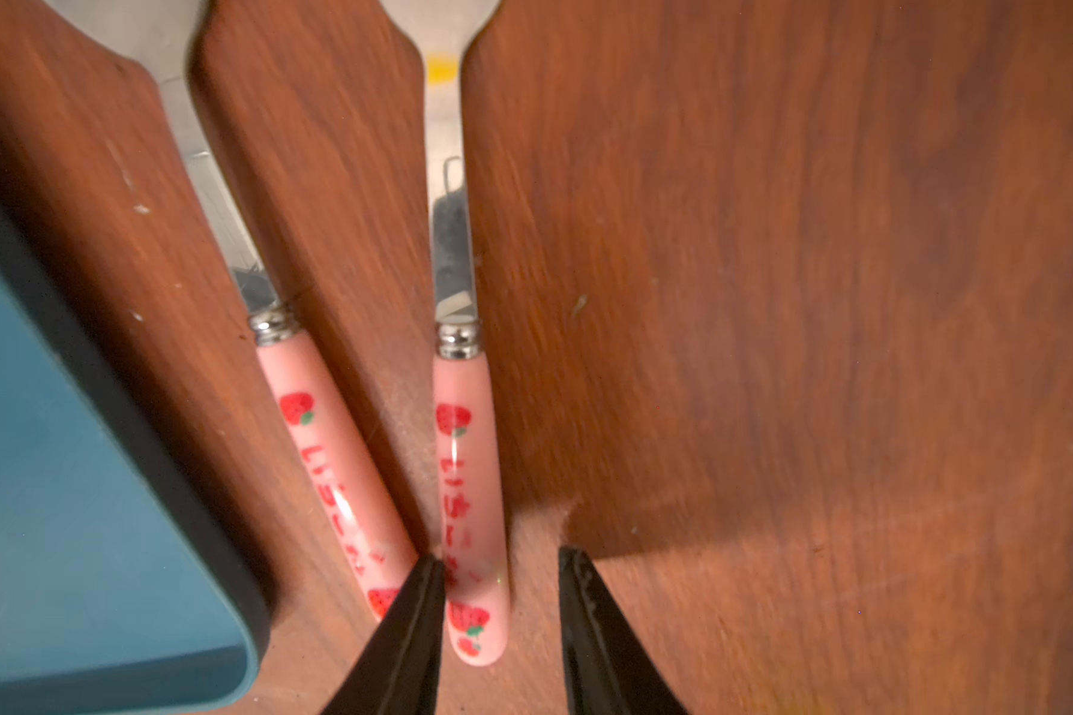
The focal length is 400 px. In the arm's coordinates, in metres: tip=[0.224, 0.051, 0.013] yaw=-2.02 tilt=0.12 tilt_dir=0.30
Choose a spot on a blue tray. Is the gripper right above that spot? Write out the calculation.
Blue tray: pixel (107, 606)
Where the gripper would land: (512, 580)
Error right in the image: about -0.117 m
Error up in the image: about -0.025 m
Image right, in the arm's axes = (cos(yaw), sin(yaw)) = (cos(-2.02), sin(-2.02)) = (-0.434, -0.901)
Image up, in the arm's axes = (-sin(yaw), cos(yaw)) = (0.901, -0.434)
Move = error right * image right + error up * image up = -0.117 * (-0.434, -0.901) + (-0.025) * (0.901, -0.434) = (0.028, 0.116) m
Target = tip + move = (0.224, 0.051) + (0.028, 0.116) = (0.252, 0.167) m
Length of the move = sqrt(0.028^2 + 0.116^2) = 0.119 m
Lined up (within 0.02 m)? 0.119 >= 0.02, so no
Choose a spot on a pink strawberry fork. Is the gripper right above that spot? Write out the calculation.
Pink strawberry fork: pixel (443, 21)
Where the gripper would land: (512, 580)
Error right in the image: about -0.010 m
Error up in the image: about 0.102 m
Image right, in the arm's axes = (cos(yaw), sin(yaw)) = (cos(-2.02), sin(-2.02)) = (-0.434, -0.901)
Image up, in the arm's axes = (-sin(yaw), cos(yaw)) = (0.901, -0.434)
Move = error right * image right + error up * image up = -0.010 * (-0.434, -0.901) + 0.102 * (0.901, -0.434) = (0.096, -0.035) m
Target = tip + move = (0.224, 0.051) + (0.096, -0.035) = (0.320, 0.016) m
Length of the move = sqrt(0.096^2 + (-0.035)^2) = 0.102 m
Lined up (within 0.02 m)? 0.102 >= 0.02, so no
